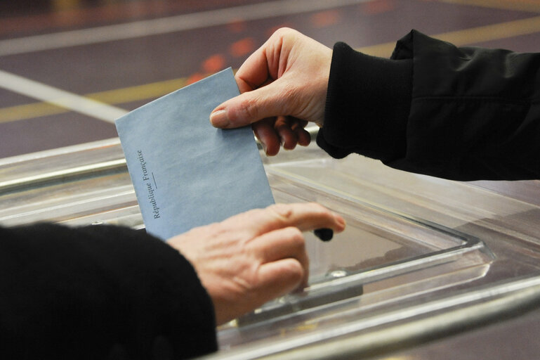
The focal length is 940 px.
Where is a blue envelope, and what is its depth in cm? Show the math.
Location: (192, 159)
Opposite edges: (170, 93), (210, 223)
Apparent span = sqrt((210 - 170)^2 + (223 - 93)^2) = 136 px
Real span: about 9.4 cm
Distance = focal length * real span / apparent span = 940 * 9.4 / 136 = 65.0 cm
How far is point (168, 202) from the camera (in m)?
0.643
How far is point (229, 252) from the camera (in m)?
0.540
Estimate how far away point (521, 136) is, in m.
0.706
